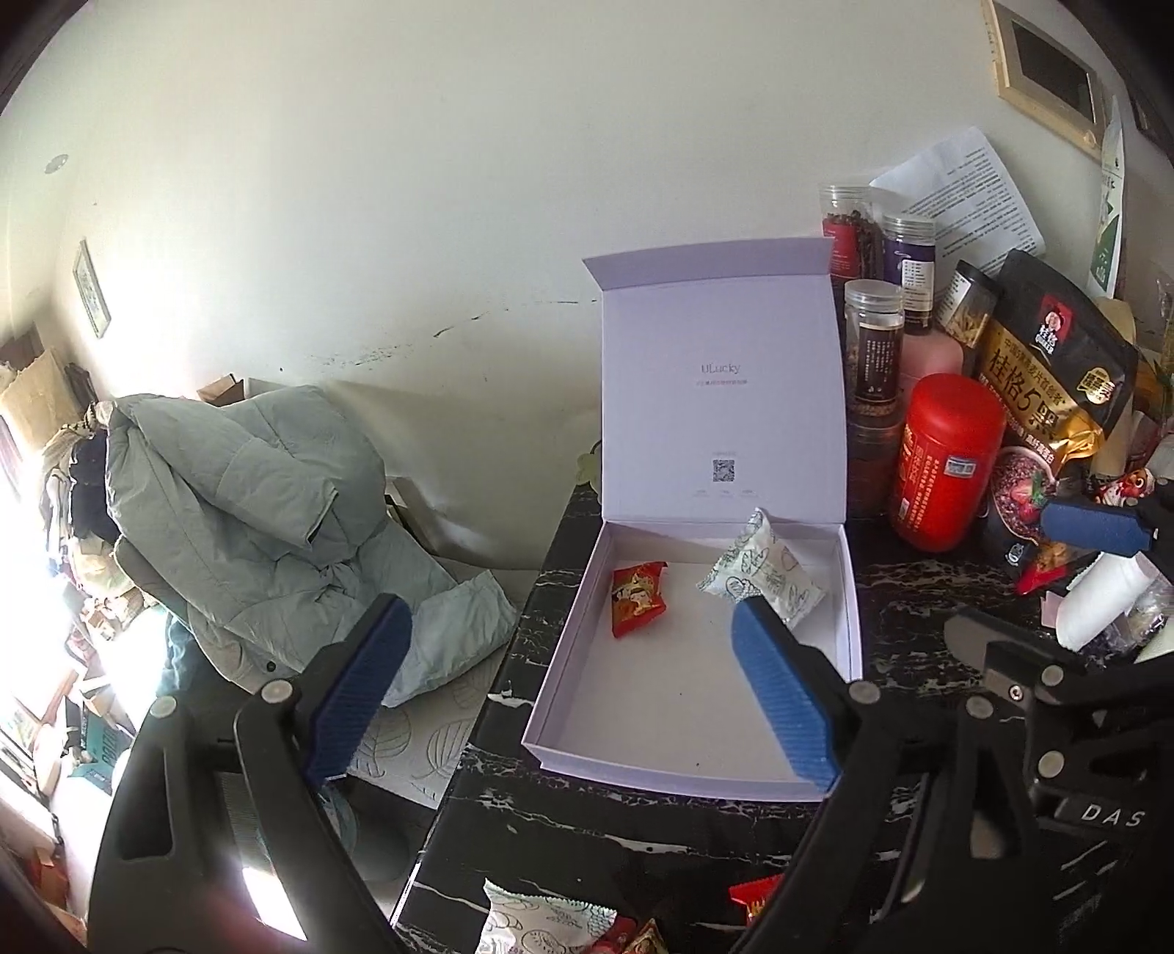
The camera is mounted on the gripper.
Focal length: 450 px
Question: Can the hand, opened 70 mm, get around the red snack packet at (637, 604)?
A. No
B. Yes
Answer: B

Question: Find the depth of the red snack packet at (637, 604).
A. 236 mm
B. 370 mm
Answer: B

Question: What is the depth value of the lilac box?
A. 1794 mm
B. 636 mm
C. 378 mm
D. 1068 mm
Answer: C

